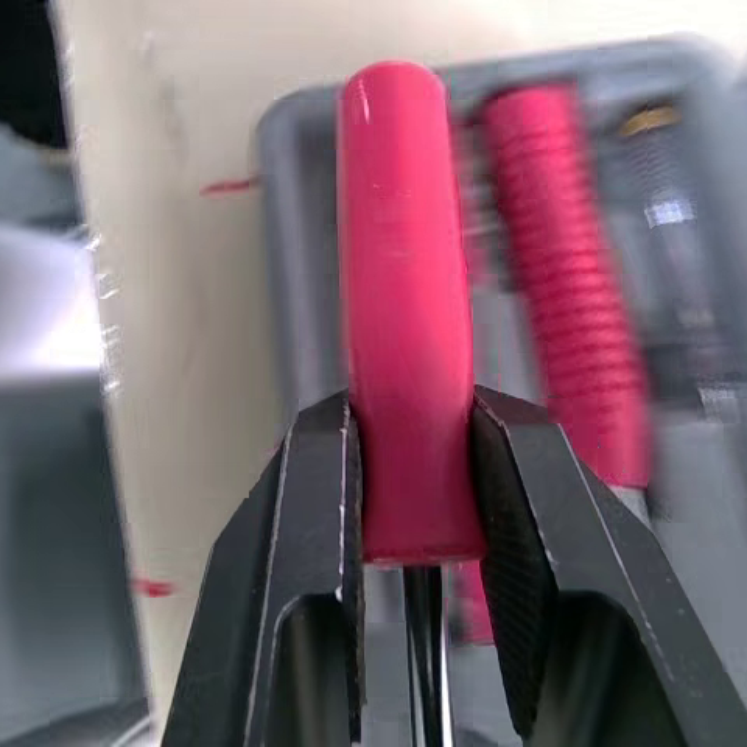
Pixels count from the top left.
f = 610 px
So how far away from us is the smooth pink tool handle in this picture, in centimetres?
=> 9.3 centimetres
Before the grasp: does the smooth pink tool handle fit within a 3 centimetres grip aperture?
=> yep
